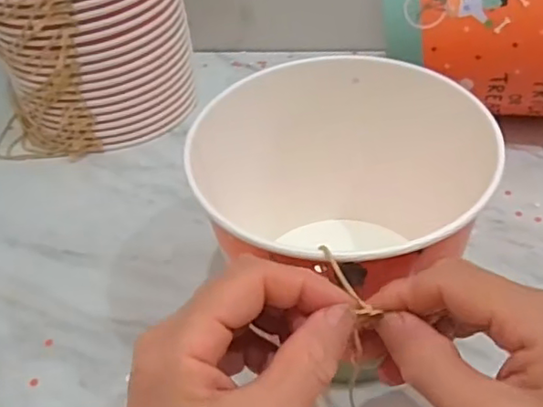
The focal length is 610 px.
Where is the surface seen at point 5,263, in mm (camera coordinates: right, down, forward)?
(-199, 45, 460)

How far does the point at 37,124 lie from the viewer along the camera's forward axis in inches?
21.38

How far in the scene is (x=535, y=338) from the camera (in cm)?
20.6

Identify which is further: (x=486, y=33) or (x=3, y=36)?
(x=3, y=36)

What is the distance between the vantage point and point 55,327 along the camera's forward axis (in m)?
0.41

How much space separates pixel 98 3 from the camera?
1.557 ft

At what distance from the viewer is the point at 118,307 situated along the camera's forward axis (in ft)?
1.38

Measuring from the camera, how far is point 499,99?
18.63 inches

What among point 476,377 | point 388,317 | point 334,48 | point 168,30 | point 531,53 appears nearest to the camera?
point 476,377

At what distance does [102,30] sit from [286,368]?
36.0 cm

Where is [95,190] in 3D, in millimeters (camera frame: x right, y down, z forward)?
(-145, -11, 506)

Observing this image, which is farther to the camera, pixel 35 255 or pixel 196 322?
pixel 35 255

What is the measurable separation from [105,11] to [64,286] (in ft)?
0.71

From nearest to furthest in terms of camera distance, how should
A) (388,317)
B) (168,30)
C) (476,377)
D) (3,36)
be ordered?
1. (476,377)
2. (388,317)
3. (3,36)
4. (168,30)

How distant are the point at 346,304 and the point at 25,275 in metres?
0.30

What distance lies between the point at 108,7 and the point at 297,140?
20.4 centimetres

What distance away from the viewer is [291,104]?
0.38 m

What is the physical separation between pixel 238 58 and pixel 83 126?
0.19m

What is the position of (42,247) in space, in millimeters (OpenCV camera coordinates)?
(-174, 34, 467)

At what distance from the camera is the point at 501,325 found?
0.709 feet

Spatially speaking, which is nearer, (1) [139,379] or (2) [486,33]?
(1) [139,379]

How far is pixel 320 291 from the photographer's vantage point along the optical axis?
243 mm

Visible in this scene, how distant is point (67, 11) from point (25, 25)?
0.04 metres
